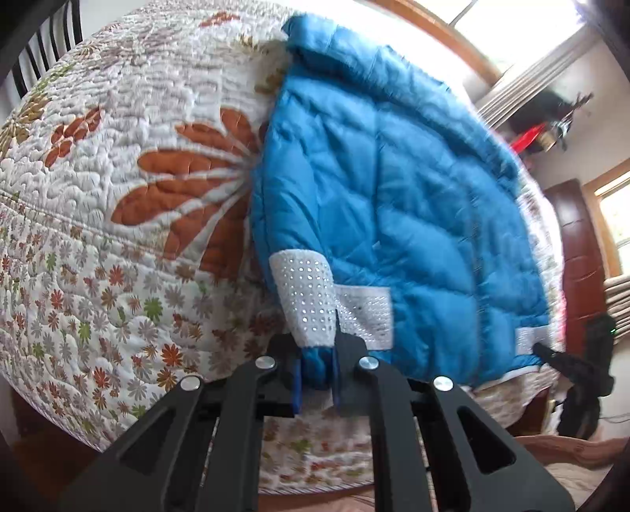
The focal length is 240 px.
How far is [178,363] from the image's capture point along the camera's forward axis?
0.373 ft

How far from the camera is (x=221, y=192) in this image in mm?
156

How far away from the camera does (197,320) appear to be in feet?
0.415

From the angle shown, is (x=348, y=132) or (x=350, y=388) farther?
(x=348, y=132)

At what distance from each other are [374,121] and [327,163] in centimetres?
8.9

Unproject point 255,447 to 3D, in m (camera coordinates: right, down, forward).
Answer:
(-0.016, 0.049, 0.048)

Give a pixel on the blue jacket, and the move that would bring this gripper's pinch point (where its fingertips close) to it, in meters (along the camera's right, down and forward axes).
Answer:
(394, 189), offset (0.064, -0.092, 0.057)

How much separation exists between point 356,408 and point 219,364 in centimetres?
9.1

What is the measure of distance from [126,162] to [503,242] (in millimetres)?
399

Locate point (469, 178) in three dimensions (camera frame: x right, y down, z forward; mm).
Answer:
(188, -99, 244)

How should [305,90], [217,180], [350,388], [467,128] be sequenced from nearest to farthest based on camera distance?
1. [350,388]
2. [217,180]
3. [305,90]
4. [467,128]

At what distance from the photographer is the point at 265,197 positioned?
0.415 ft

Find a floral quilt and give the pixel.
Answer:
[118,166]

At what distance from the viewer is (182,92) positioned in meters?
0.167

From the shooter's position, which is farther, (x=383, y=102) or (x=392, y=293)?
(x=383, y=102)

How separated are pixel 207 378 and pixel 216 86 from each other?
0.835 ft

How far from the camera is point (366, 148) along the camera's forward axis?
7.45 inches

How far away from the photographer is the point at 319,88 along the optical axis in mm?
196

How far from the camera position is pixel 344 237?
156mm
